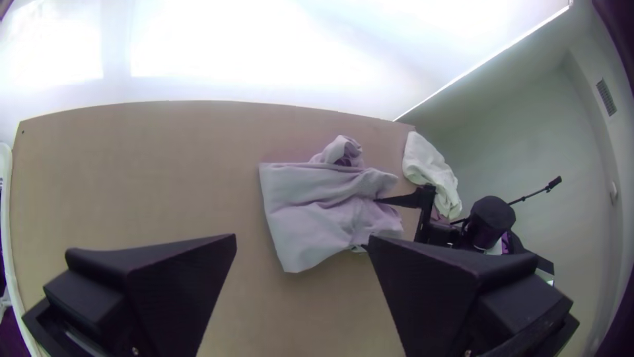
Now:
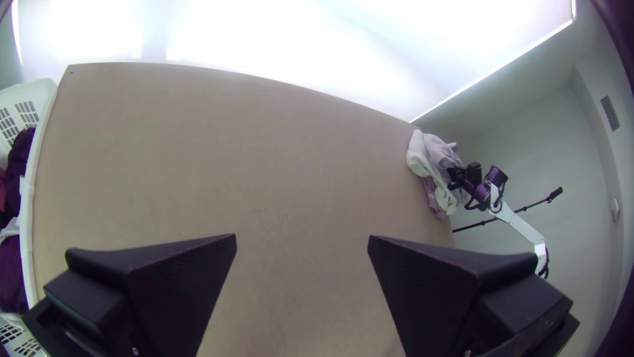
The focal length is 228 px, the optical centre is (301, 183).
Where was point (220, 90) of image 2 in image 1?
[184, 127]
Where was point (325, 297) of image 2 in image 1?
[327, 341]
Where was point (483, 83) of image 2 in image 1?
[478, 71]
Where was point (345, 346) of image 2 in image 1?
out of view
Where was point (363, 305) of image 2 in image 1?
[366, 337]
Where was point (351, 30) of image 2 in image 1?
[334, 25]
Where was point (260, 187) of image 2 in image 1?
[244, 243]
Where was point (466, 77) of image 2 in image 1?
[460, 65]
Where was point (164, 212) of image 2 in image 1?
hidden
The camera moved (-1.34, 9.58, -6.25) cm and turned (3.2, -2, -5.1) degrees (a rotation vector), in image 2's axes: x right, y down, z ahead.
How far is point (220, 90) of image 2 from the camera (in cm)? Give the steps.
In image 1: (184, 127)
Lens distortion: too large to triangulate
Estimated depth: about 41.6 cm
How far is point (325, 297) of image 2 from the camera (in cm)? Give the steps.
In image 1: (327, 341)
Lens distortion: too large to triangulate
Estimated depth: about 38.5 cm
